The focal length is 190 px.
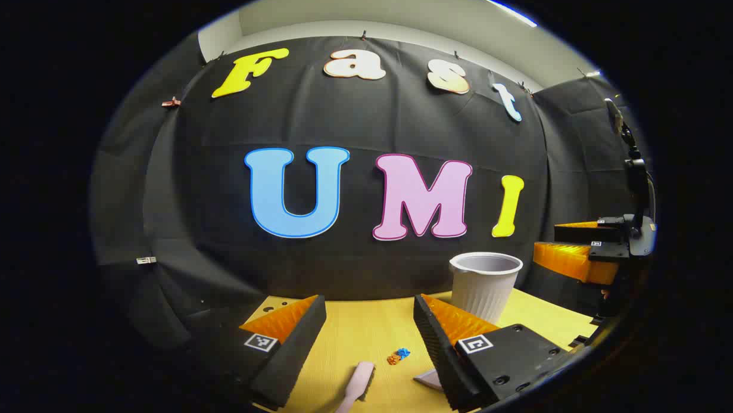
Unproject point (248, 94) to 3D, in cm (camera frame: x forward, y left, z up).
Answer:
(50.9, 46.4, 49.8)

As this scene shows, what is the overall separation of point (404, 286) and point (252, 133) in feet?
2.699

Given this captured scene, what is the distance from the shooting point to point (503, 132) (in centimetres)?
66.5

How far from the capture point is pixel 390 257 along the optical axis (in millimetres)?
617

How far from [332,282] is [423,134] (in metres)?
0.666

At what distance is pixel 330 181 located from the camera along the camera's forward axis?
1.842 ft

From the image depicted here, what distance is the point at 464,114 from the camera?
64.5 centimetres

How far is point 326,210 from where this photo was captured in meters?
0.562

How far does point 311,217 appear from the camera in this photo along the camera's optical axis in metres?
0.555

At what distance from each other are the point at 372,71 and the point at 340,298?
988 mm

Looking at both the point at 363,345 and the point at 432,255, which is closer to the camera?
the point at 363,345

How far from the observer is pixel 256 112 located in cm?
51.6

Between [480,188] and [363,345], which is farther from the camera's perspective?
[480,188]

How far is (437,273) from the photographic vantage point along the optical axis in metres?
0.649

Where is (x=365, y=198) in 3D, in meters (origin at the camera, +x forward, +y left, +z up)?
(0.591, 0.002, 0.029)

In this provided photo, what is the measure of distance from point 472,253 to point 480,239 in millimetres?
140

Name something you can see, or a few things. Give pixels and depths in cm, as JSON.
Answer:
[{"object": "bare yellow desktop", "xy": [360, 333], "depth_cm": 44.7}]
